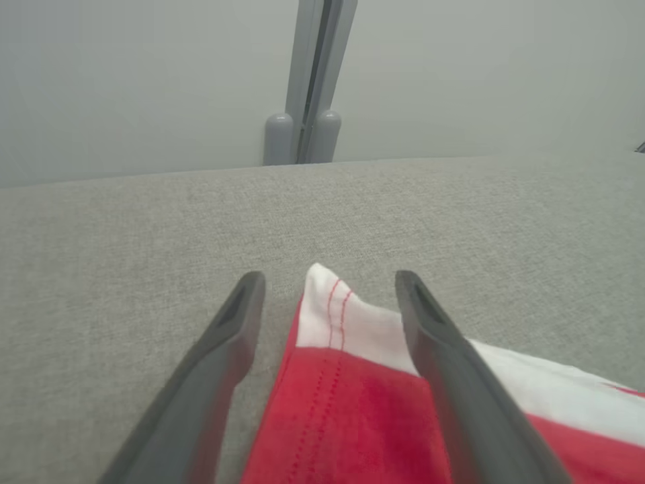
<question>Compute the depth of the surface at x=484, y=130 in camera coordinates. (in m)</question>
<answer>About 0.608 m</answer>
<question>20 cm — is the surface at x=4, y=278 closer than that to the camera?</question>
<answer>Yes</answer>
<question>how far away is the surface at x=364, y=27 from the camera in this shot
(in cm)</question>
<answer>About 39.5 cm</answer>
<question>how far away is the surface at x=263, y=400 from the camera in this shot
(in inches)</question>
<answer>About 4.1 in</answer>
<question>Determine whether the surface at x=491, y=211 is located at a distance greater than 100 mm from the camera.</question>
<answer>Yes</answer>
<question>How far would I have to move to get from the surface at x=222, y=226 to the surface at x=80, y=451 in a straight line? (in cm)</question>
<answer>About 9.1 cm</answer>
